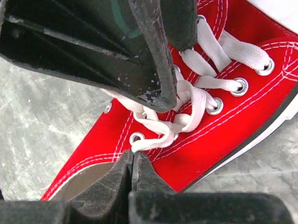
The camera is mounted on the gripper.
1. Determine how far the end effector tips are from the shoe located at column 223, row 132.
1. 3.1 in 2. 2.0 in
2.
